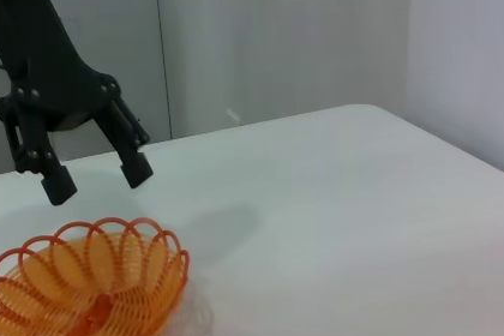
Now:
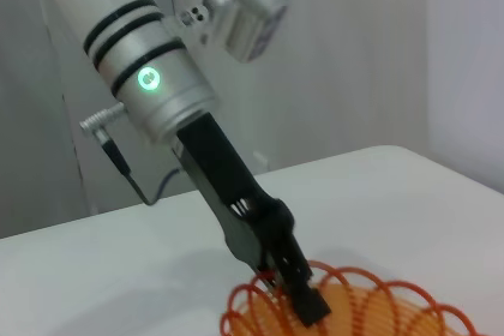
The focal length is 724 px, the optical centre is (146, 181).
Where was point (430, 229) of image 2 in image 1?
[397, 186]
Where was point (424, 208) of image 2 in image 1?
[393, 165]
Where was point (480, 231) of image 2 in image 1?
[447, 189]
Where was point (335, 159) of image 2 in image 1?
[307, 114]
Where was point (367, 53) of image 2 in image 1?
[346, 9]
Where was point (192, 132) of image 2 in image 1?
moved
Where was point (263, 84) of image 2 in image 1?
[239, 39]
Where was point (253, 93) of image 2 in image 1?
[229, 47]
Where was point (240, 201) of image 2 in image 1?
moved
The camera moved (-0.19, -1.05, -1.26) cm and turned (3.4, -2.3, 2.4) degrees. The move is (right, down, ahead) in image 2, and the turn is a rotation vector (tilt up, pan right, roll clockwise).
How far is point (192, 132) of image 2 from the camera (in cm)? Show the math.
Same point in image 1: it moved, so can't triangulate
Estimated depth ≈ 47.1 cm
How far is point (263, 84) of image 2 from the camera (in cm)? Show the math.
Same point in image 1: (239, 39)
Lens distortion: small
Without the rotation = (239, 39) rotated by (-3.4, 2.3, -2.4) degrees = (263, 78)
Shift in y = 78 − 84 = -6 px, too small to triangulate
Estimated depth ≈ 143.8 cm
